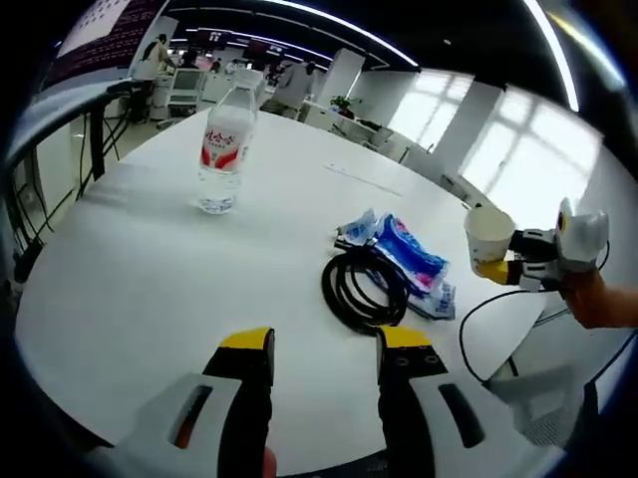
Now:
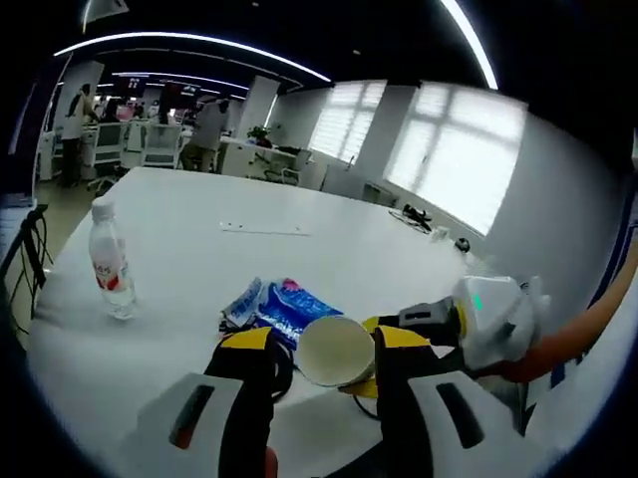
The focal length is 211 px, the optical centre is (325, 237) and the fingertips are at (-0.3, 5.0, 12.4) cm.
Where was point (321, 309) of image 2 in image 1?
[428, 253]
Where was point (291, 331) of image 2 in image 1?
[402, 265]
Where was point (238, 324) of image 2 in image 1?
[355, 244]
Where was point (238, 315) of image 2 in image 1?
[352, 237]
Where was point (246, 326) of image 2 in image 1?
[365, 248]
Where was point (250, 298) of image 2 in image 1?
[365, 225]
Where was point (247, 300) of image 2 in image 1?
[363, 226]
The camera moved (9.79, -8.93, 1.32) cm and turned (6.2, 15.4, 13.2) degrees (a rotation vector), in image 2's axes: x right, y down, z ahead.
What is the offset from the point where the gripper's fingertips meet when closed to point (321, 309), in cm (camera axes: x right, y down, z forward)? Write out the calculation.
Same point in image 1: (428, 253)
Lens distortion: too large to triangulate
Estimated depth: about 35.8 cm
Right of the camera: about -0.6 cm
Down from the camera: about 12.8 cm
From the fingertips = (right, down, depth) - fingertips = (-0.6, 12.8, 35.8) - (-0.3, 5.0, 12.4) = (-0.3, 7.8, 23.4) cm
Between the fingers? no
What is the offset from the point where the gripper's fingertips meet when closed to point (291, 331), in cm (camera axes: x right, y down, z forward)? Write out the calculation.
Same point in image 1: (402, 265)
Lens distortion: too large to triangulate
Estimated depth: about 30.7 cm
Right of the camera: about -5.3 cm
Down from the camera: about 14.9 cm
From the fingertips = (right, down, depth) - fingertips = (-5.3, 14.9, 30.7) - (-0.3, 5.0, 12.4) = (-5.0, 9.9, 18.3) cm
Between the fingers? no
